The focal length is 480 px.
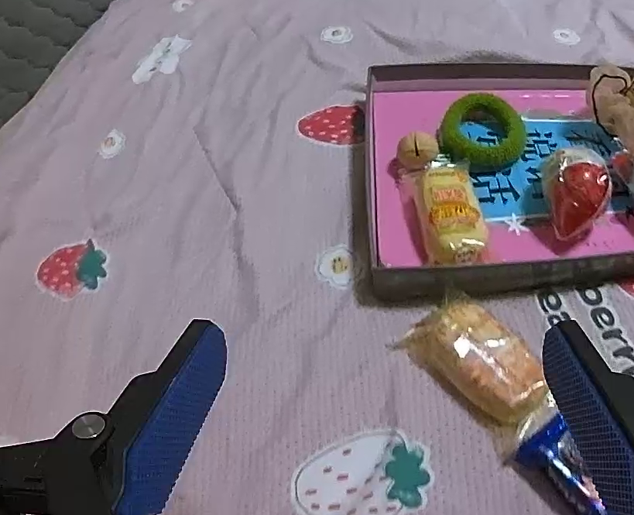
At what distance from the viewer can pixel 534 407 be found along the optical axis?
0.236m

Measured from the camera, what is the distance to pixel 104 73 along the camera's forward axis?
1.677 ft

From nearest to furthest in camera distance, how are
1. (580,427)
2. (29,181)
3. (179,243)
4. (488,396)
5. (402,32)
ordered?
1. (580,427)
2. (488,396)
3. (179,243)
4. (29,181)
5. (402,32)

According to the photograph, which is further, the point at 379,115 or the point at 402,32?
the point at 402,32

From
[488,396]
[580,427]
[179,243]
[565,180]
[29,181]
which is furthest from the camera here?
[29,181]

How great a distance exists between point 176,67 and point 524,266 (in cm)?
42.9

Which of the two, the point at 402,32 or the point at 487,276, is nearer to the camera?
the point at 487,276

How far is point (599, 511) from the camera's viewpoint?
0.610 feet

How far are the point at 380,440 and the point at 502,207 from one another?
0.648 feet

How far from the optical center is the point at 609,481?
7.2cm

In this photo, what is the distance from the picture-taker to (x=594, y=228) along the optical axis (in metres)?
0.317

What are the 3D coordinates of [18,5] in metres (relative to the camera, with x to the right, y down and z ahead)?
(-0.459, -0.342, 0.533)

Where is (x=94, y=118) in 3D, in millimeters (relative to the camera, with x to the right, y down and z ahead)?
(-243, -140, 460)

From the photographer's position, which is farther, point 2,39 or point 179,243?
point 2,39

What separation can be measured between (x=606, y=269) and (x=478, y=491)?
0.564 ft

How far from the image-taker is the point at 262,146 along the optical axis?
41.2 cm

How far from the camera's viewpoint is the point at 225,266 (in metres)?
0.338

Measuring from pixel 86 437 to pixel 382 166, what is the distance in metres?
0.336

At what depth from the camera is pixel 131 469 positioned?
0.074m

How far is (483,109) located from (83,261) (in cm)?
36.1

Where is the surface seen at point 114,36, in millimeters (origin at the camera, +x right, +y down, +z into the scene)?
(-287, -287, 562)

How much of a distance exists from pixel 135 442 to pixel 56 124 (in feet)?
1.611

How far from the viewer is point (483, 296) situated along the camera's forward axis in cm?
30.8
